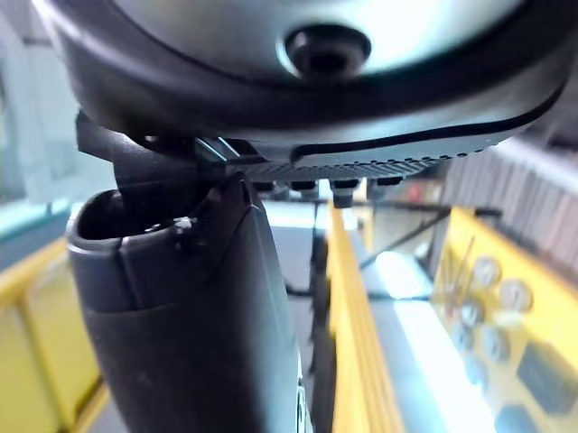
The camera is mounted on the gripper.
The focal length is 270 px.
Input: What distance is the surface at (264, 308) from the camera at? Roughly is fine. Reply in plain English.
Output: About 3 inches.
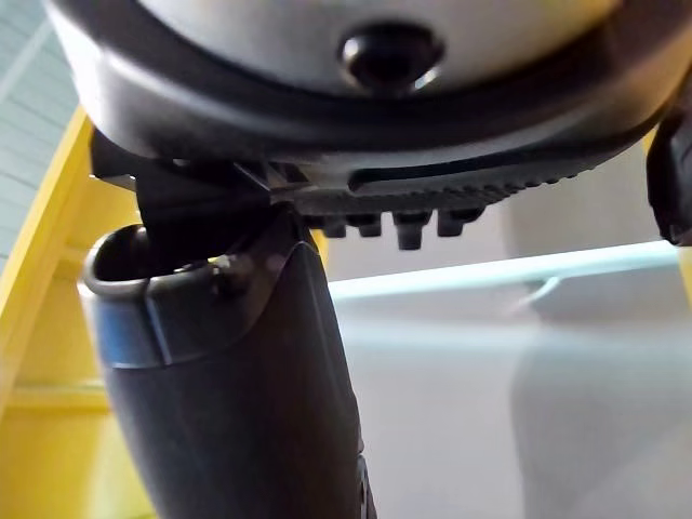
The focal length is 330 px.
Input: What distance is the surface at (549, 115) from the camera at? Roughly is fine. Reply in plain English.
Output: About 2 inches.
